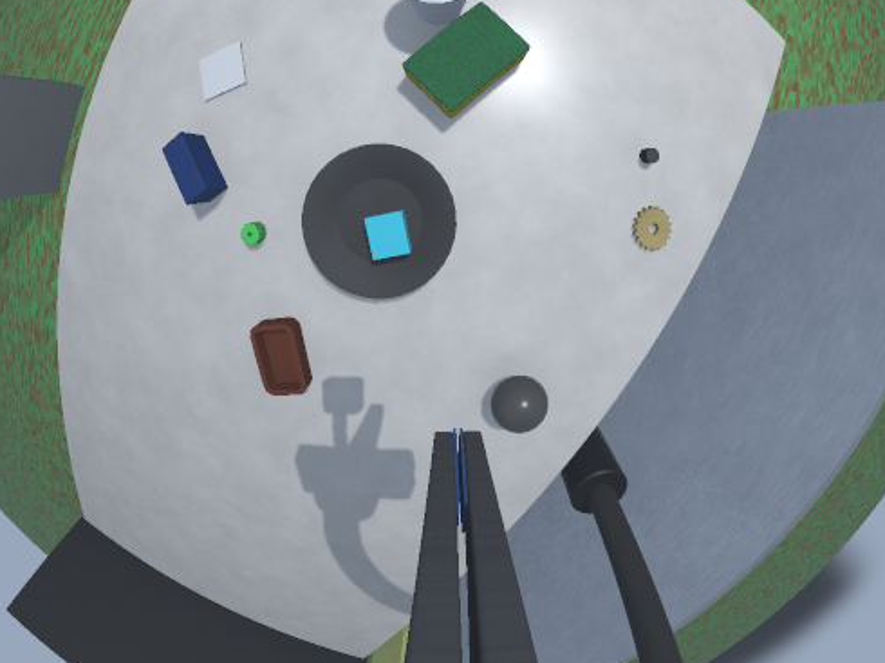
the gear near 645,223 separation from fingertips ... 0.385 m
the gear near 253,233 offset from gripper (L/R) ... left by 0.208 m
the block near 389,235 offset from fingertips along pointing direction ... 0.294 m
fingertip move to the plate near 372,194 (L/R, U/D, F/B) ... left by 0.074 m, up by 0.038 m, forward by 0.322 m
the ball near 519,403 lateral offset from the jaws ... right by 0.082 m
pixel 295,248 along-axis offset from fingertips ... 0.323 m
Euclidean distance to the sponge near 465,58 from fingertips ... 0.346 m
